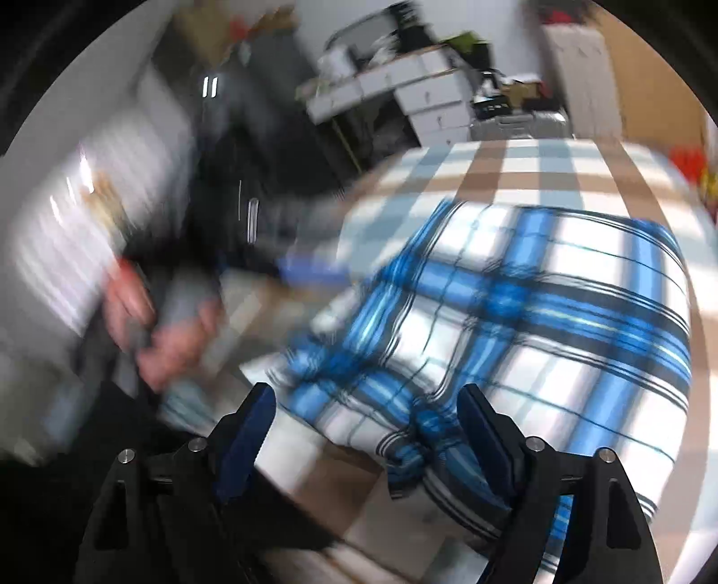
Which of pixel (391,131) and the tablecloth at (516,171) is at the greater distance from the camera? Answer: pixel (391,131)
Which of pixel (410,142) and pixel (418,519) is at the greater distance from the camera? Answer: pixel (410,142)
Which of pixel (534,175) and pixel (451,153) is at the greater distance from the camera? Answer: pixel (451,153)
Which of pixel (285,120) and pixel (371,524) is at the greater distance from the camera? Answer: pixel (285,120)
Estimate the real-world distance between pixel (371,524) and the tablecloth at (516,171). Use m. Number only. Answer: 0.450
